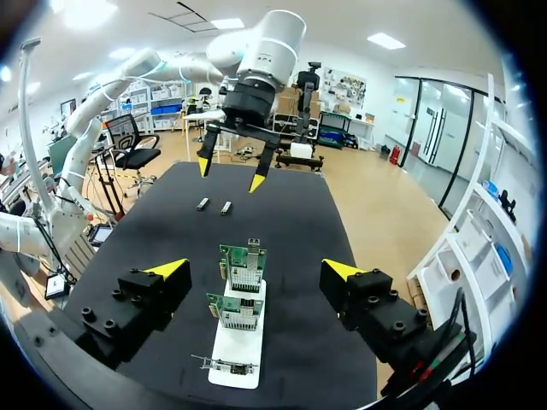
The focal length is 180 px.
Q1. The surface at [252, 170] closer than the surface at [396, 126]? (Y/N)
A1. Y.

Q2. camera to the surface at [197, 140] distance pls
A2. Approx. 3.11 m.

Q3. At what distance from the camera does the surface at [257, 336] appear?
A3. Approx. 0.24 m.

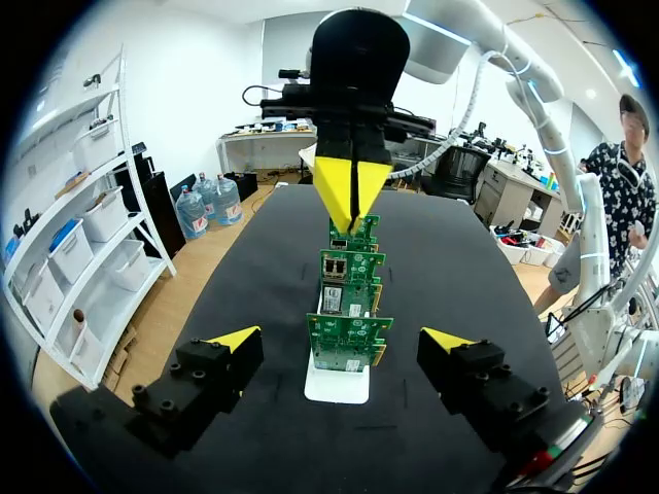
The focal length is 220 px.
Q4. The surface at [249, 130] closer than the surface at [442, 349]? (Y/N)
A4. N.

Q5. camera to the surface at [347, 144] distance pls
A5. Approx. 0.12 m.

Q6. At what distance from the camera does the surface at [198, 177] appear?
A6. Approx. 2.02 m.

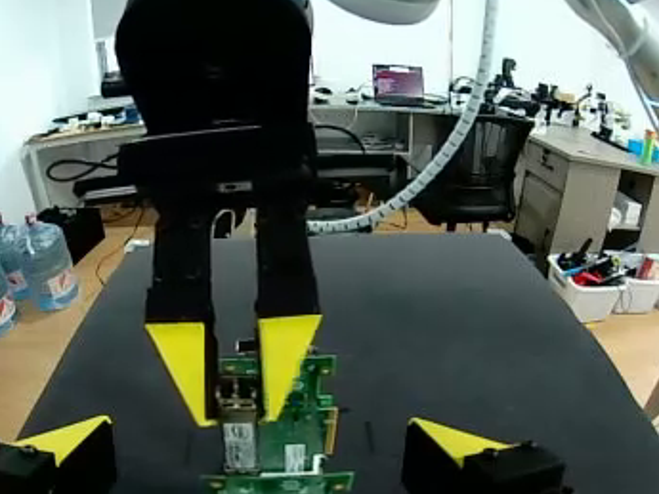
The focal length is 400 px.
Q7. The surface at [83, 260] closer than the surface at [251, 489]? (Y/N)
A7. N.

Q8. camera to the surface at [25, 140] distance pls
A8. Approx. 2.11 m.

Q9. At what distance from the camera does the surface at [388, 445] appear?
A9. Approx. 0.33 m.

